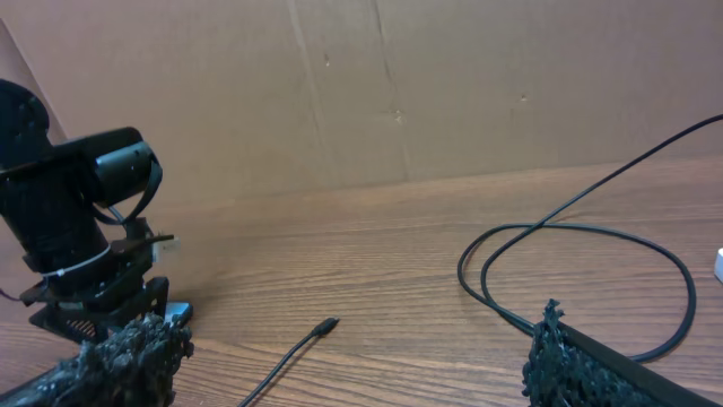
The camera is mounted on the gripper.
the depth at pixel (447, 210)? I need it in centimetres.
Around 52.6 cm.
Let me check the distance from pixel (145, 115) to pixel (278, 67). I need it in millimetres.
Around 346 mm.
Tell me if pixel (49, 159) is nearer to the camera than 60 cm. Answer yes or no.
Yes.
